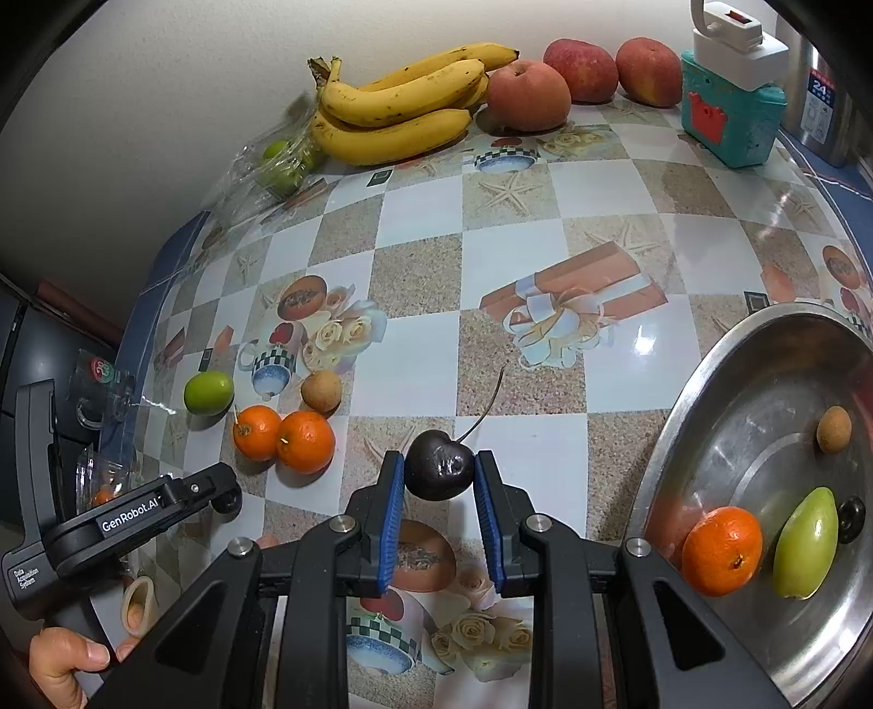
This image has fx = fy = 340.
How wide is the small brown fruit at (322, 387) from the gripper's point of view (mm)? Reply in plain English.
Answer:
I'd estimate 25 mm.
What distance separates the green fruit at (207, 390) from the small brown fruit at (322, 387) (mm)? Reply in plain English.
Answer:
My estimate is 118 mm.
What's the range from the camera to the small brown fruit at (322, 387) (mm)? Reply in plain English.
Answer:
About 187 mm.
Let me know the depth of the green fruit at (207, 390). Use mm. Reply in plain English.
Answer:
About 219 mm from the camera.
